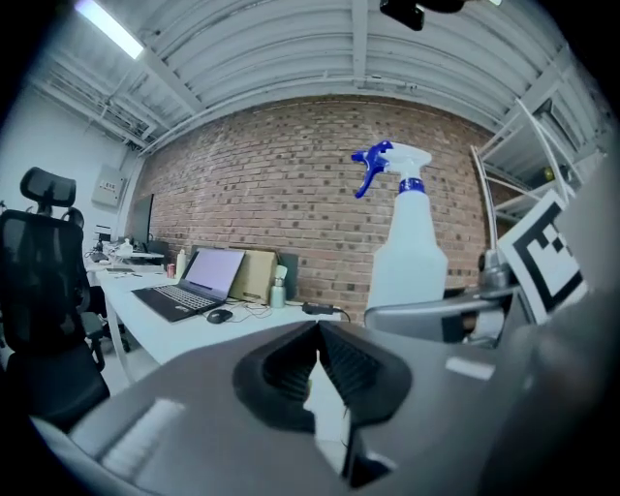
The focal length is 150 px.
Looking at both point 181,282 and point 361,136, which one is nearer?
point 181,282

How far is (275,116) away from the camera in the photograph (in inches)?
40.52

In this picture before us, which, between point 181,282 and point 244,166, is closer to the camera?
point 181,282

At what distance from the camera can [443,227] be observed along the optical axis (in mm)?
741

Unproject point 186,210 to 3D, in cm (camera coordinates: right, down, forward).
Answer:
(-114.7, -33.9, 108.0)

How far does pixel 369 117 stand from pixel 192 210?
1.682m

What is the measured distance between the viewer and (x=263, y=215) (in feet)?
3.059

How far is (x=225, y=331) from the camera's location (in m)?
0.349

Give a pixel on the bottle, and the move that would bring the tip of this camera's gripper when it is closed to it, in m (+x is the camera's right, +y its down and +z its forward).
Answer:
(409, 263), offset (0.084, -0.039, 0.013)

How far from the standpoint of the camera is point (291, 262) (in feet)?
2.368

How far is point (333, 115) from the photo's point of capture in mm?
938

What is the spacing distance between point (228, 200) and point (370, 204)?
3.318ft

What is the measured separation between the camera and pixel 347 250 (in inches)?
32.45

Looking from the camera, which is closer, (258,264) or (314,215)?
(258,264)

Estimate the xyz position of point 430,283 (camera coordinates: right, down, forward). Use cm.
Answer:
(10.9, 3.3, 11.1)

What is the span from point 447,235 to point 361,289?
0.654m

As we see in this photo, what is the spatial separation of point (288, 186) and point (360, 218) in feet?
1.684

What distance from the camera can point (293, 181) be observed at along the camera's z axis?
923mm
